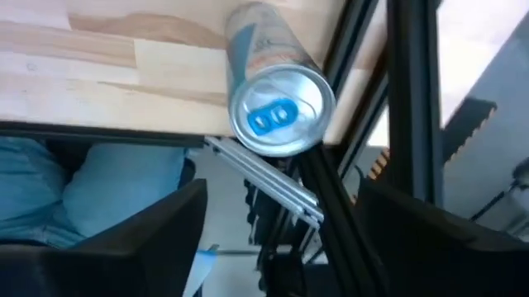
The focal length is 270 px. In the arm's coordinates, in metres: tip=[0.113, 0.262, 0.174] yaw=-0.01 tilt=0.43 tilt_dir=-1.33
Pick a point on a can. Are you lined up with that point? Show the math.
Can: pixel (282, 102)
Going straight down, the gripper lands at: (274, 130)
Offset right in the image ≈ 0.004 m
Offset up in the image ≈ 0.014 m
Image right, in the arm's axes = (cos(yaw), sin(yaw)) = (cos(-0.01), sin(-0.01)) = (1.000, -0.010)
Image up, in the arm's axes = (-sin(yaw), cos(yaw)) = (0.010, 1.000)
Move = offset right × image right + offset up × image up = 0.004 × (1.000, -0.010) + 0.014 × (0.010, 1.000) = (0.004, 0.014) m
Target = tip + move = (0.113, 0.262) + (0.004, 0.014) = (0.117, 0.276) m
Distance to move = √(0.004² + 0.014²) = 0.015 m
Lined up (within 0.02 m)? 0.015 < 0.02, so yes
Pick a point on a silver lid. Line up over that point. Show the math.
Silver lid: pixel (289, 83)
Going straight down, the gripper lands at: (274, 130)
Offset right in the image ≈ 0.007 m
Offset up in the image ≈ 0.023 m
Image right, in the arm's axes = (cos(yaw), sin(yaw)) = (cos(-0.01), sin(-0.01)) = (1.000, -0.010)
Image up, in the arm's axes = (-sin(yaw), cos(yaw)) = (0.010, 1.000)
Move = offset right × image right + offset up × image up = 0.007 × (1.000, -0.010) + 0.023 × (0.010, 1.000) = (0.007, 0.023) m
Target = tip + move = (0.113, 0.262) + (0.007, 0.023) = (0.120, 0.285) m
Distance to move = √(0.007² + 0.023²) = 0.024 m
Lined up to begin with (within 0.02 m)? 0.024 ≥ 0.02, so no
